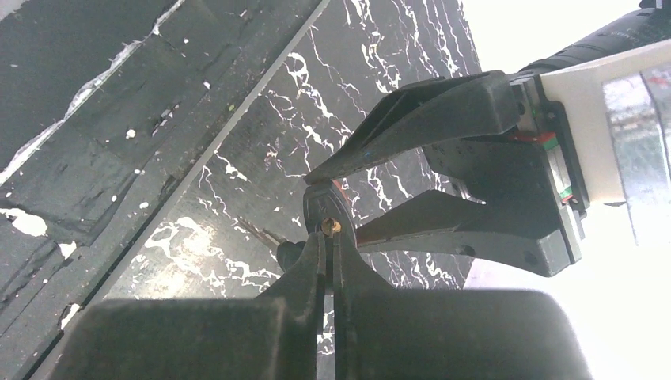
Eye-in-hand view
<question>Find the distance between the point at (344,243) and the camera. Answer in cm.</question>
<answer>12.9</answer>
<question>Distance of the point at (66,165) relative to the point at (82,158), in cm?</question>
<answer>1.1</answer>
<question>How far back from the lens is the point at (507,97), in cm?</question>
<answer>12.6</answer>
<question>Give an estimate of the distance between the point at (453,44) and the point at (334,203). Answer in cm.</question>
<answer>55.0</answer>
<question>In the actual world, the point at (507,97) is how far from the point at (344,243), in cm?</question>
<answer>8.1</answer>
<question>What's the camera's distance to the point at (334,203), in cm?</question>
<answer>17.9</answer>
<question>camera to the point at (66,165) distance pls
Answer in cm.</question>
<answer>24.2</answer>
